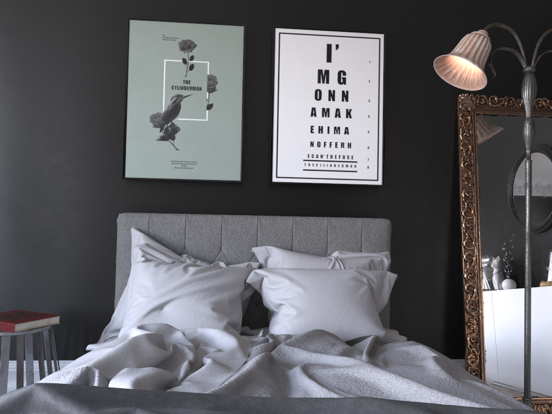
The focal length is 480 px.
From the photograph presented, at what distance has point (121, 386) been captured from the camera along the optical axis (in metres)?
1.41

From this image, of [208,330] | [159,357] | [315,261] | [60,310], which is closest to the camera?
[159,357]

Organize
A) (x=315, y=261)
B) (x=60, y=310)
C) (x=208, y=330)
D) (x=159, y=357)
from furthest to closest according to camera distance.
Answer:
(x=60, y=310), (x=315, y=261), (x=208, y=330), (x=159, y=357)

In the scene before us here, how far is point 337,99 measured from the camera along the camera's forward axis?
129 inches

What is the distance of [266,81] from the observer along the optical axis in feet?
10.8

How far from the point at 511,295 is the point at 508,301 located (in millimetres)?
47

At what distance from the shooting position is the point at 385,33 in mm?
3311

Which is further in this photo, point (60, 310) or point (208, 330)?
point (60, 310)

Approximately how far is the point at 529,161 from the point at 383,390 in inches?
71.6

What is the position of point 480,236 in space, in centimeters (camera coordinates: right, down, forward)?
(139, 14, 326)

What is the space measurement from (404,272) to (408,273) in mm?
27

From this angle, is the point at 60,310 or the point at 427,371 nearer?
the point at 427,371

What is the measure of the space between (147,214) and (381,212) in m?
1.58

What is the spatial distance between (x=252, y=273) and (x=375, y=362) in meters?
1.03

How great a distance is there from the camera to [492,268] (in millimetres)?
3256

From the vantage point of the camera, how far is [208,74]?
3.21 meters

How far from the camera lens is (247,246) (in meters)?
3.07

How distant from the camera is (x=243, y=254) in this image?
10.1ft

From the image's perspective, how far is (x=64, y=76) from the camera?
10.4 feet

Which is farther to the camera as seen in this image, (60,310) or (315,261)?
(60,310)

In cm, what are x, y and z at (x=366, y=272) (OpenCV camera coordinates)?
(52, 32, 276)

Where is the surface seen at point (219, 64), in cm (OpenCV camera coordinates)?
(-38, -102, 321)

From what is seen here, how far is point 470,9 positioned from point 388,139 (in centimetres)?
112
